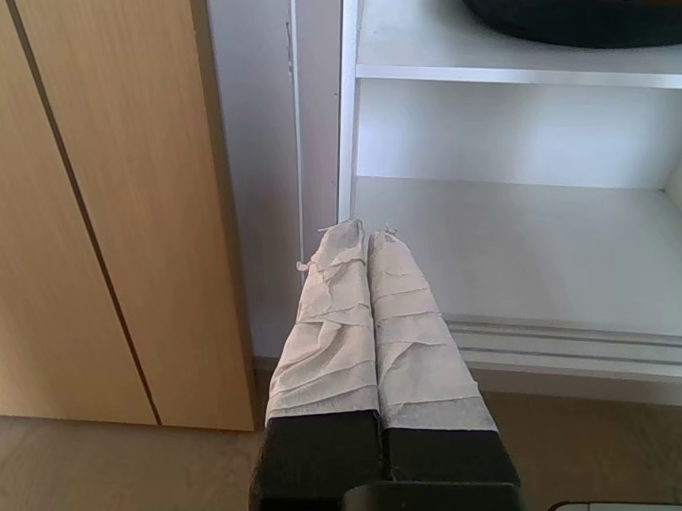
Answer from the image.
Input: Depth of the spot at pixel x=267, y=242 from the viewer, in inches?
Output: 27.3 inches.
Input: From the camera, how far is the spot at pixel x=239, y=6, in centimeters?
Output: 49.7 centimeters.
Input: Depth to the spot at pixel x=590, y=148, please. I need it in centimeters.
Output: 117.6 centimeters.
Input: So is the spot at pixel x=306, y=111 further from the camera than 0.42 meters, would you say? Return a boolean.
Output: True
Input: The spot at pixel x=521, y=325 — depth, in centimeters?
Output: 94.0 centimeters.
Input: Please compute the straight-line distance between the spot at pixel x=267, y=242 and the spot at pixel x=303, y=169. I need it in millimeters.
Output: 129 millimeters.
